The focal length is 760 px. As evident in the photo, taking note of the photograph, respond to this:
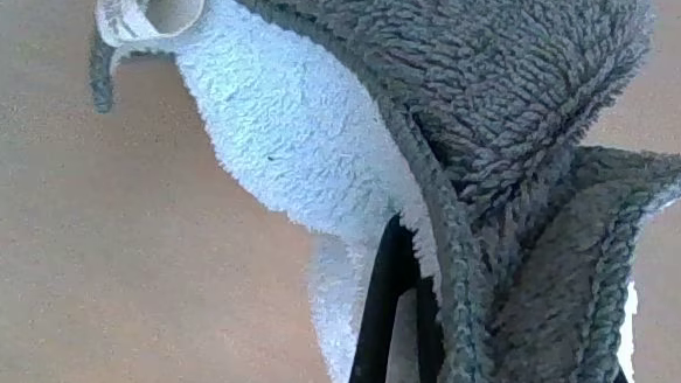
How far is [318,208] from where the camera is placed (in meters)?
0.151

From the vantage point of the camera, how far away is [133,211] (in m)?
0.276

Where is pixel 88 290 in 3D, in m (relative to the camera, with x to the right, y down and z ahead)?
(-0.089, 0.036, 0.276)

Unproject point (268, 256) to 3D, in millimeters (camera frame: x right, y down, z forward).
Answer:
(-27, 25, 290)

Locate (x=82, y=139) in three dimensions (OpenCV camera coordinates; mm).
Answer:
(-87, -17, 268)

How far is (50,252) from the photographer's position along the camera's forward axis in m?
0.271

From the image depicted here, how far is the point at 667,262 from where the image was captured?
0.337 meters

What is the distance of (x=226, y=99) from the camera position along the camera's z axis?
0.489ft

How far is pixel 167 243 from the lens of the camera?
280 millimetres

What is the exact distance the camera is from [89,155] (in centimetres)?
26.9

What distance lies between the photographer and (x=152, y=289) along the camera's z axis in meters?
0.281

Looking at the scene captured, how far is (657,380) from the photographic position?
346 mm
